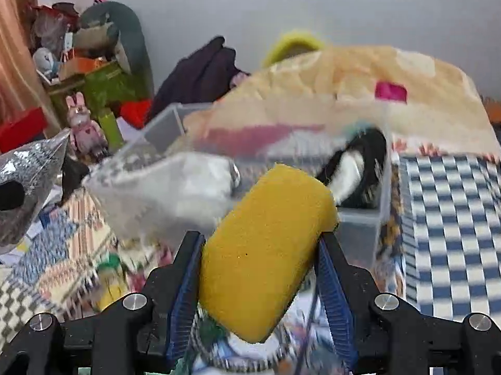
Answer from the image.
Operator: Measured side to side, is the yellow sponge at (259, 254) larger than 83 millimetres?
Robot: No.
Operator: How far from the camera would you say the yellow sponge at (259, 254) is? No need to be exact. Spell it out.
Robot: One hundred two millimetres.
